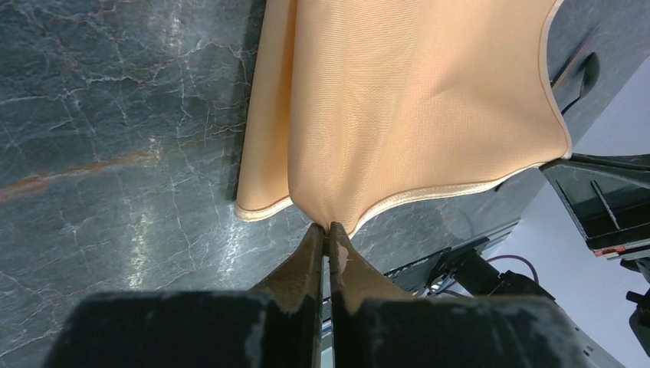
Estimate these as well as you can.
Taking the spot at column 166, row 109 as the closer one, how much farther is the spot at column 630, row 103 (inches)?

20.4in

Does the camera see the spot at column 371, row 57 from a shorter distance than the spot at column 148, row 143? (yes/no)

no

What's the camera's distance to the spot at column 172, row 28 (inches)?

4.3in

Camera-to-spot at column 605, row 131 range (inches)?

26.5in

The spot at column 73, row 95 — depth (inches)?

4.1in

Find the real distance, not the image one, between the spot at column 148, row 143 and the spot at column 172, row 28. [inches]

1.7in

